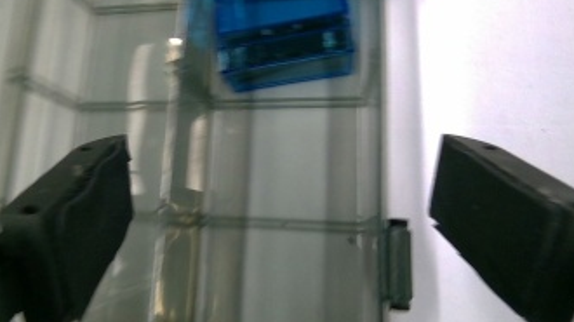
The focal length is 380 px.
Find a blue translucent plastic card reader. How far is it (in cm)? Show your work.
Pixel: (284, 42)
Opposite edges: (216, 19), (346, 12)
Span in the image = sqrt((346 - 216)^2 + (19 - 12)^2) = 130 px
Real span ≈ 4.8 cm
Depth = focal length * real span / span in the image = 380 * 4.8 / 130 = 14.0 cm
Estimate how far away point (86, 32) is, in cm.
18.1
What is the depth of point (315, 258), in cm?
14.1
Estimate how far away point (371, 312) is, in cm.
13.4
